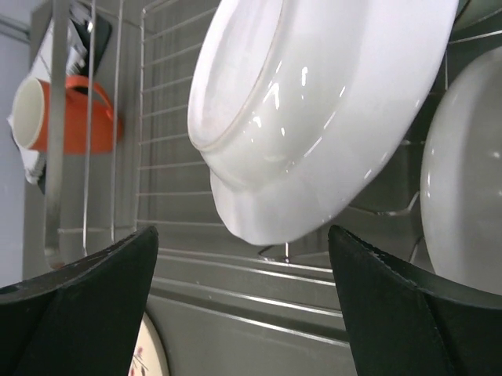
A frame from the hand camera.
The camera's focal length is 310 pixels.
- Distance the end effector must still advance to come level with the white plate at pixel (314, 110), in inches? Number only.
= 1.2
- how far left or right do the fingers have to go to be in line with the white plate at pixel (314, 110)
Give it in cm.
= right: 3.1
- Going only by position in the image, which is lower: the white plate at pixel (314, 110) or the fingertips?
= the fingertips
